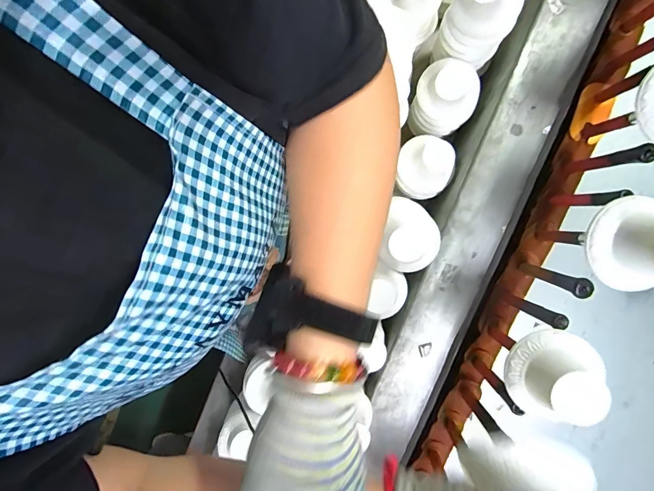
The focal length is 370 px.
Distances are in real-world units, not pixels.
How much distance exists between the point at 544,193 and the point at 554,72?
0.190 meters

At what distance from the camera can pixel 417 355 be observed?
59.6 cm

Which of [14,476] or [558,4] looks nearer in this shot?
[14,476]

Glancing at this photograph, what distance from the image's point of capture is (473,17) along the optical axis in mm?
544

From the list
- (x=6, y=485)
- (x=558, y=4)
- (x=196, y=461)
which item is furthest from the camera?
(x=558, y=4)

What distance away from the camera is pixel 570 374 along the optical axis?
350 millimetres

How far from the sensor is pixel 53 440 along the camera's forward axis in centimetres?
24.5

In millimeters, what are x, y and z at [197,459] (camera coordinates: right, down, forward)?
(-118, 194, 340)

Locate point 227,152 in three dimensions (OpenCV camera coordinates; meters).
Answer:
(-0.059, -0.055, 0.223)

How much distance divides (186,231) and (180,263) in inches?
0.67

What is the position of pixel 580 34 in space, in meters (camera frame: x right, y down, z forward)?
(0.377, -0.314, 0.557)

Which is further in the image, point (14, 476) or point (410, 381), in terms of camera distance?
point (410, 381)

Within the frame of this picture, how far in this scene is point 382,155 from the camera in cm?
25.5

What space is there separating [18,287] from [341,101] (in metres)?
0.204

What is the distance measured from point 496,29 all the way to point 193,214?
0.541 m

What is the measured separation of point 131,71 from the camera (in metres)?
0.165

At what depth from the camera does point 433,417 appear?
0.587 metres

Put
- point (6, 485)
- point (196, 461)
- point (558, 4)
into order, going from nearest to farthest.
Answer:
1. point (6, 485)
2. point (196, 461)
3. point (558, 4)

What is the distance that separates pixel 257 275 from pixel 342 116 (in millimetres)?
127

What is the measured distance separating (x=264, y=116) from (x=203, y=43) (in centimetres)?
6.0

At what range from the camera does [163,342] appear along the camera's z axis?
0.757ft

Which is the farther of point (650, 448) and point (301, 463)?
point (650, 448)

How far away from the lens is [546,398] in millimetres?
367
